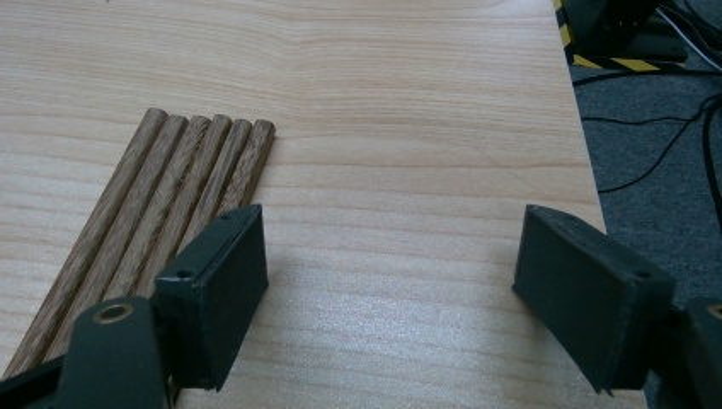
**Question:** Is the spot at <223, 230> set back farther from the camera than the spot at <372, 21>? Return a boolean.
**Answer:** False

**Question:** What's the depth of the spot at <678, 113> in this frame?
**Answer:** Around 0.949 m.

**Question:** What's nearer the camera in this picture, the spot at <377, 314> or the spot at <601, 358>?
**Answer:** The spot at <601, 358>.

